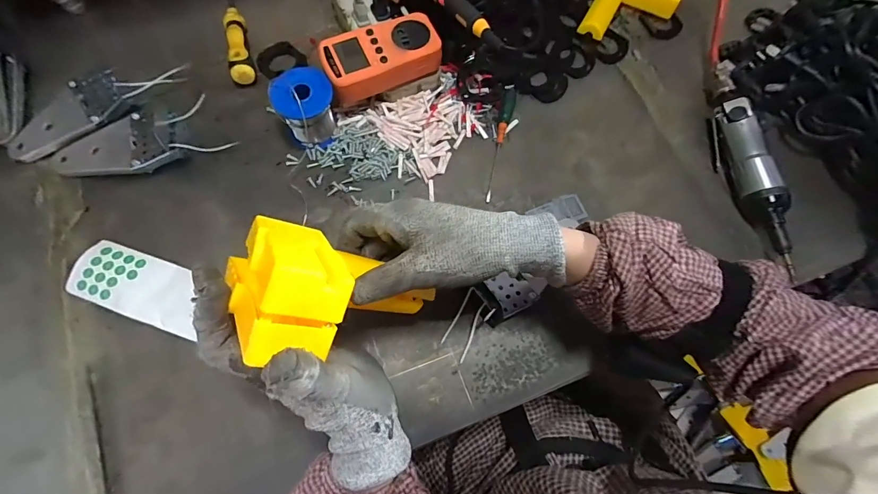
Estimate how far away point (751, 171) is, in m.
0.421
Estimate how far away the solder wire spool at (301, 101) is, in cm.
42.4
